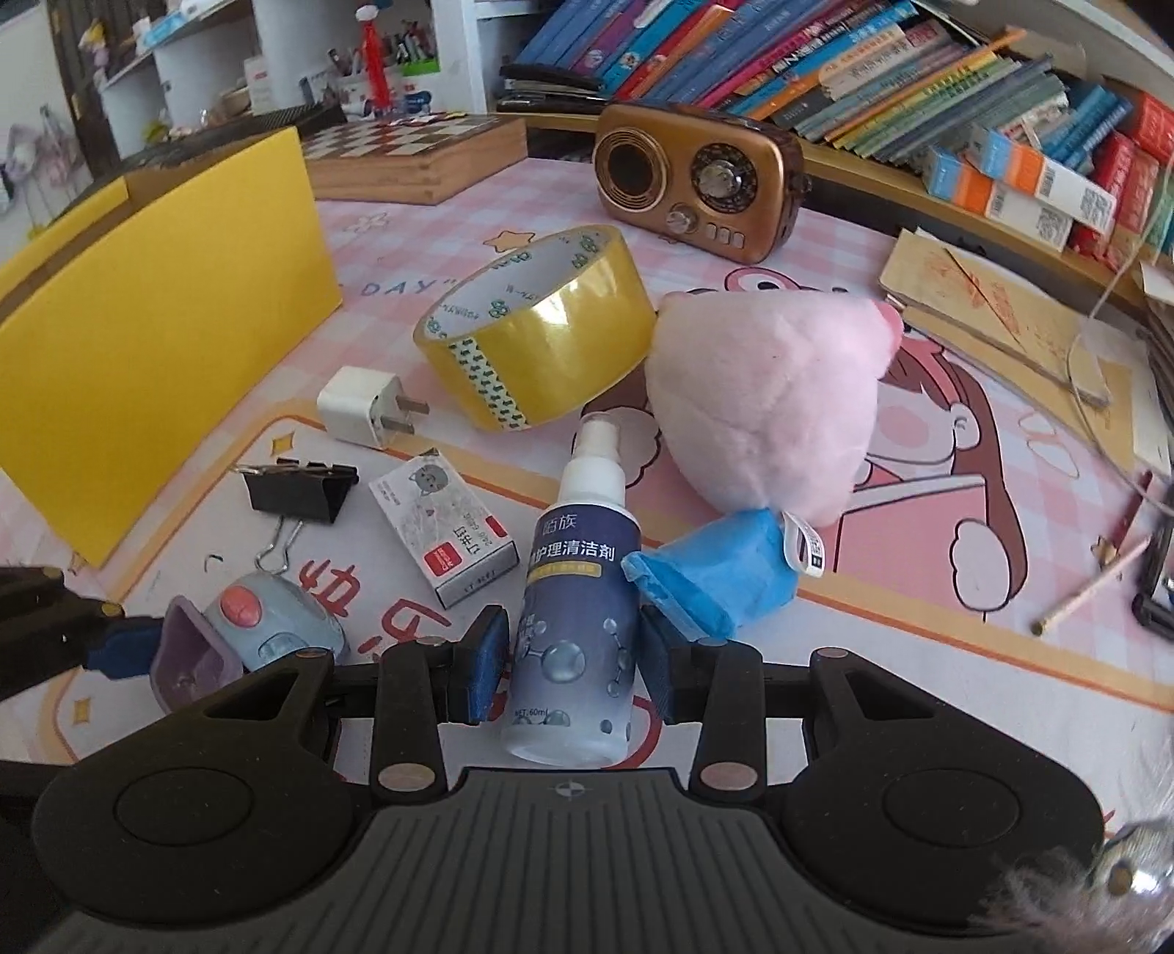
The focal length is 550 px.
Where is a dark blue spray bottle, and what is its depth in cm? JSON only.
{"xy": [577, 587], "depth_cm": 12.7}
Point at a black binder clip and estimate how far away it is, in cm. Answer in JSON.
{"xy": [301, 487], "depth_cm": 19.0}
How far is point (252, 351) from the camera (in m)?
0.246
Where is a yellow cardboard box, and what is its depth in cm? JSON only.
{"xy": [147, 352], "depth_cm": 18.5}
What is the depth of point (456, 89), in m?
0.440
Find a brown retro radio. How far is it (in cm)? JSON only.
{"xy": [698, 180], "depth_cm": 28.6}
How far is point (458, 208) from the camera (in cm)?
38.4
